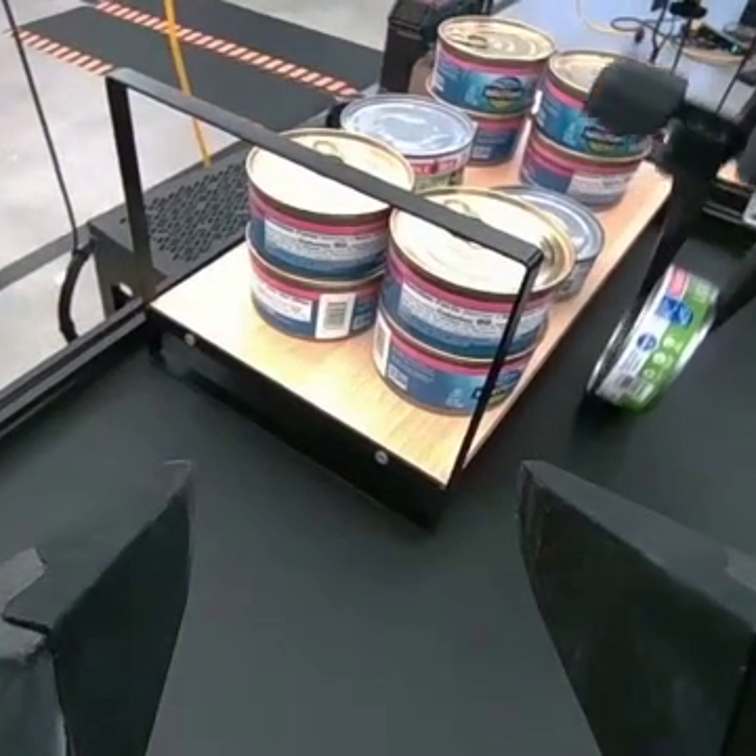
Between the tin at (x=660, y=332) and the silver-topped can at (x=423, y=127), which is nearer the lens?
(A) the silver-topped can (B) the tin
(B) the tin

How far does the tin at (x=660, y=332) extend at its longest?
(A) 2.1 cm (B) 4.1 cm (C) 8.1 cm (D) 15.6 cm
(C) 8.1 cm

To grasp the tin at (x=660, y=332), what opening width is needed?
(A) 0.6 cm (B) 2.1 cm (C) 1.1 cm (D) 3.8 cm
(D) 3.8 cm

